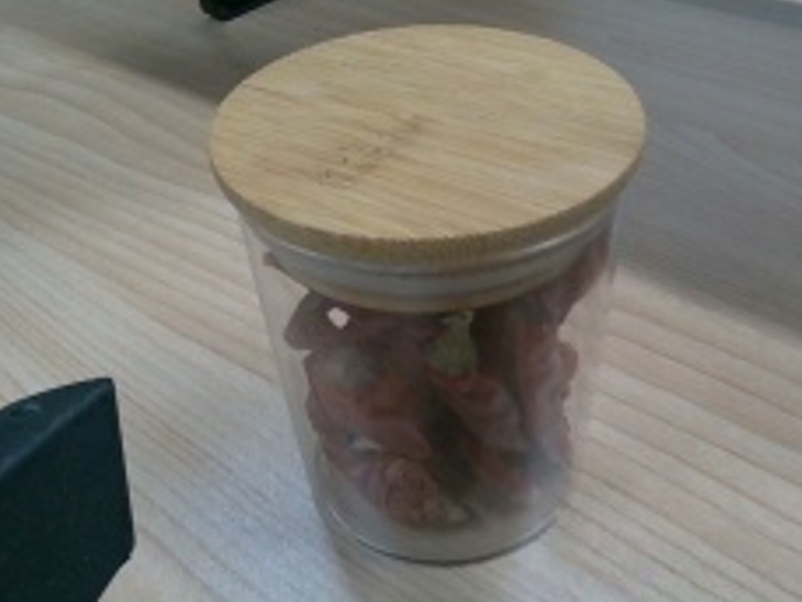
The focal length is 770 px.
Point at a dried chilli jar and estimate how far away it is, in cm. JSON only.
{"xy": [429, 145], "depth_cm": 11.3}
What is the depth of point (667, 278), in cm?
22.4
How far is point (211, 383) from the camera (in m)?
0.200
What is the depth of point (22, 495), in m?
0.070
